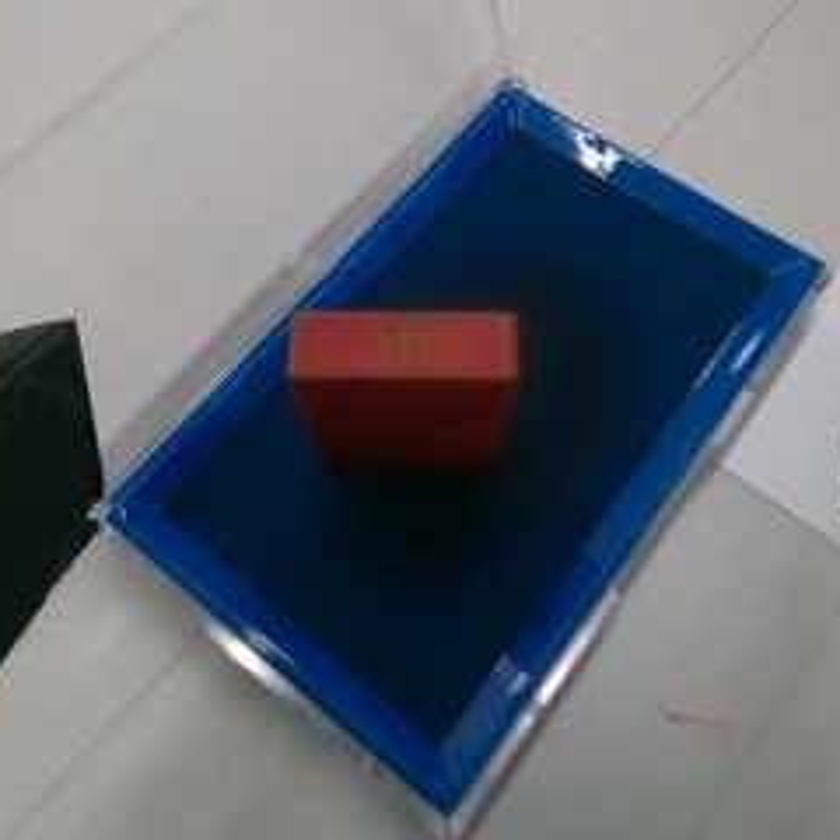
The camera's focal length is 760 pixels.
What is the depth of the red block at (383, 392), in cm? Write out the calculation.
True size ≈ 3.2 cm
Endpoints: (295, 392), (512, 392)
Size in pixels = 512 − 295 = 217 px
Depth = focal length × true size / size in pixels = 760 × 3.2 / 217 = 11.2 cm
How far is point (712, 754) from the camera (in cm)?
13.8
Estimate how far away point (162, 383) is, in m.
0.17
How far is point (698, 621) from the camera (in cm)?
14.8
